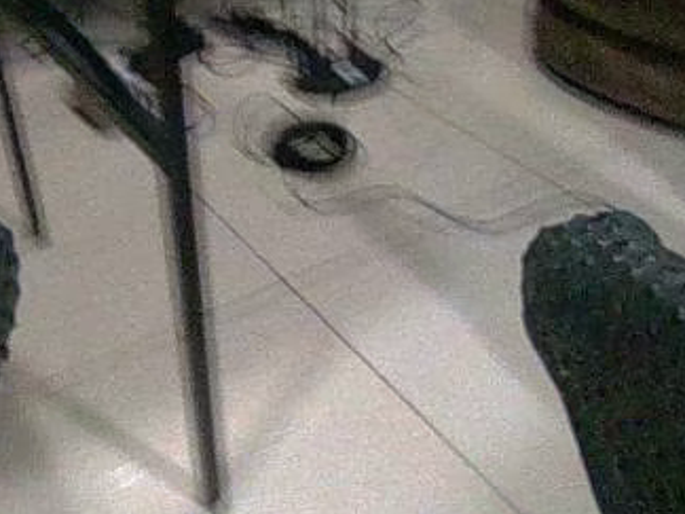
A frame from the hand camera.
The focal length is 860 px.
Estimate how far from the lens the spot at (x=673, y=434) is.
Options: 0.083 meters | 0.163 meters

0.083 meters

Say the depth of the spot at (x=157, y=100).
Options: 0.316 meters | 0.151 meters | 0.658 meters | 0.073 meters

0.658 meters

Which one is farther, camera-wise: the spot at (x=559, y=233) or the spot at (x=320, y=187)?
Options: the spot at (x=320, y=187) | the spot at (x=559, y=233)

the spot at (x=320, y=187)

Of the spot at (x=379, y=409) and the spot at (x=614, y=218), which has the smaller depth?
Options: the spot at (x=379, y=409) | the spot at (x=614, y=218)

the spot at (x=614, y=218)

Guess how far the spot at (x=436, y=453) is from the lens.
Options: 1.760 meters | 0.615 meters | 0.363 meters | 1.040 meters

1.040 meters

